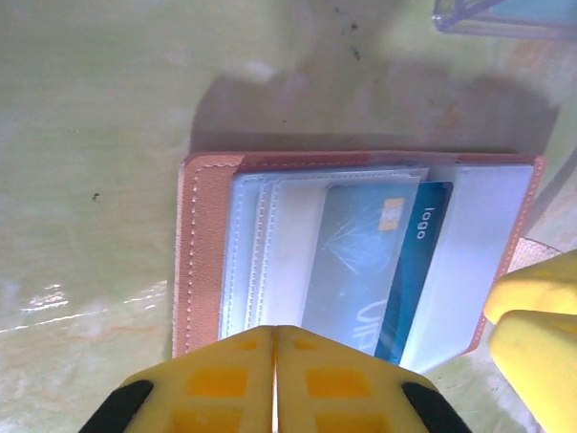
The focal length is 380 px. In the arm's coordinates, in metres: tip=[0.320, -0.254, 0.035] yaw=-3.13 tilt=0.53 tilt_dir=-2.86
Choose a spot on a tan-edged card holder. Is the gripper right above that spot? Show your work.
Tan-edged card holder: pixel (199, 252)
Going straight down, the gripper lands at: (252, 293)
Gap right in the image ≈ -0.013 m
Gap up in the image ≈ 0.014 m
Image right, in the arm's axes = (cos(yaw), sin(yaw)) = (cos(-3.13), sin(-3.13)) = (-1.000, -0.012)
Image up, in the arm's axes = (-sin(yaw), cos(yaw)) = (0.012, -1.000)
Move = gap right · image right + gap up · image up = -0.013 · (-1.000, -0.012) + 0.014 · (0.012, -1.000) = (0.013, -0.014) m
Goal = tip + move = (0.320, -0.254) + (0.013, -0.014) = (0.333, -0.268) m
Distance to move = √(0.013² + (-0.014)²) = 0.019 m
Lined up (within 0.02 m)? 0.019 < 0.02, so yes
